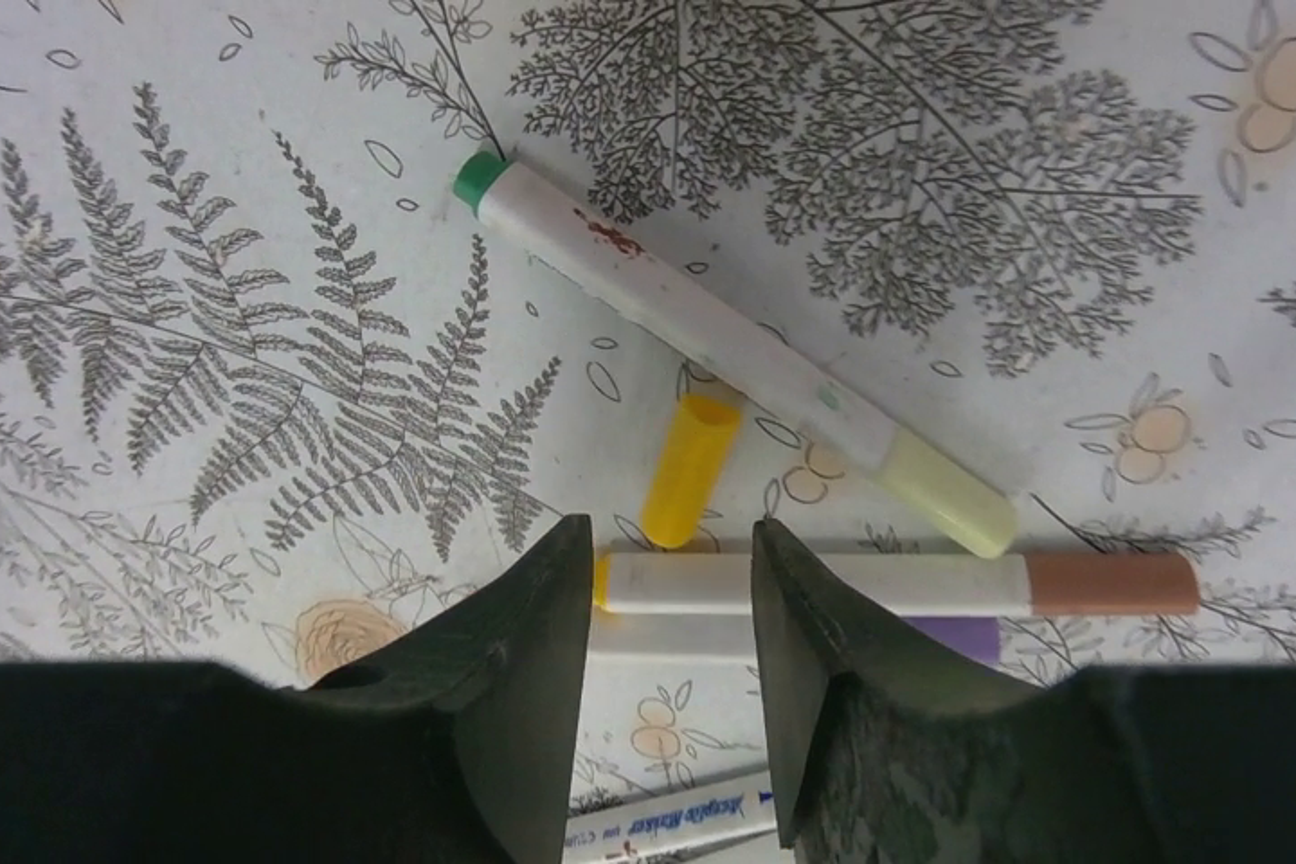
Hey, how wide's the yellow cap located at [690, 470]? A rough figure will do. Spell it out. twelve millimetres
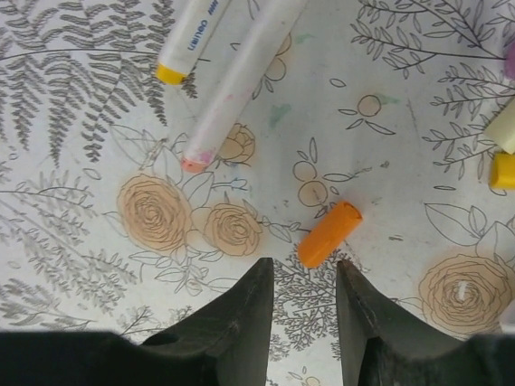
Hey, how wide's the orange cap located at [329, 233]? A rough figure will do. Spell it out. thirteen millimetres
